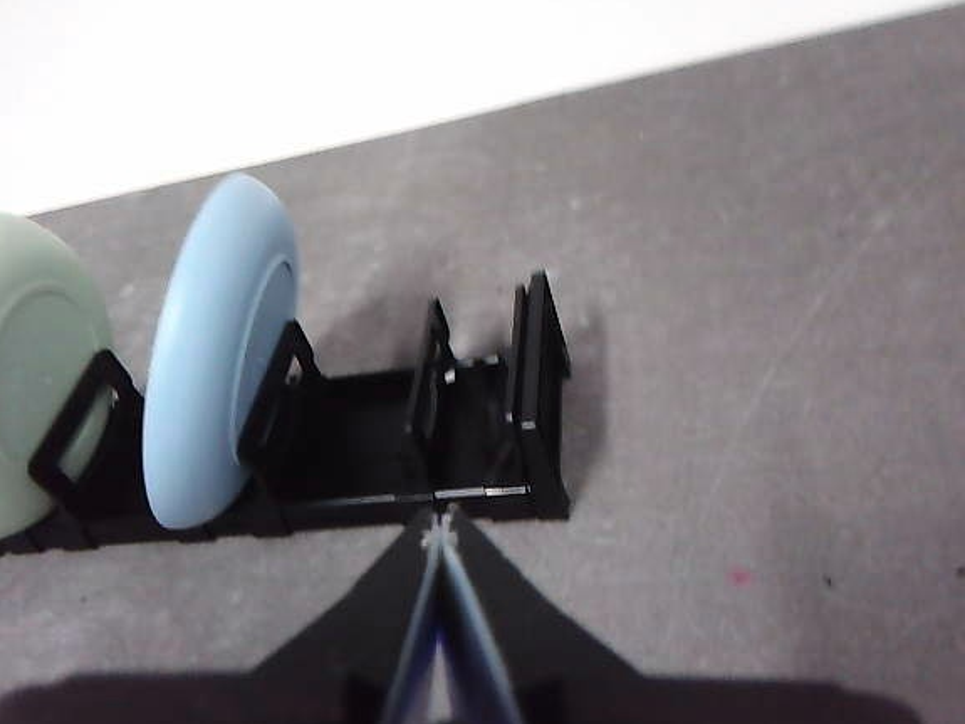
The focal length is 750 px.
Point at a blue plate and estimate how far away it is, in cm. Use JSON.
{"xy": [222, 351], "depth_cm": 34.9}
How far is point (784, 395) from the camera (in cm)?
41.7
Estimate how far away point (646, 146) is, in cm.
62.7
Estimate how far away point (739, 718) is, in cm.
5.5
